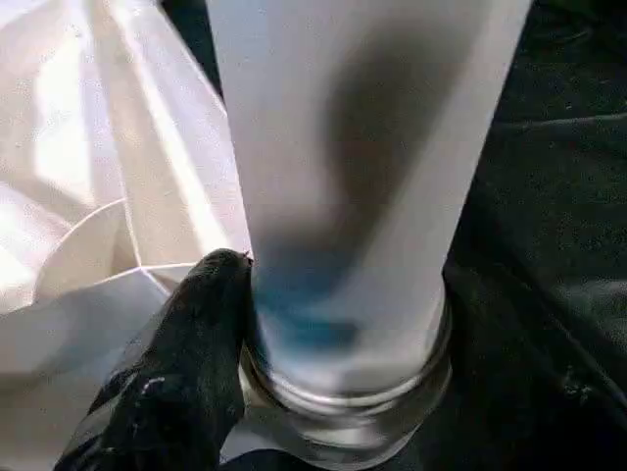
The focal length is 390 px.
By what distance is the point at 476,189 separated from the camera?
234 millimetres

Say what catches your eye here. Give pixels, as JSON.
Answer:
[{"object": "round socket", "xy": [343, 417]}]

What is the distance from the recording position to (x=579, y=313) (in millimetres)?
169
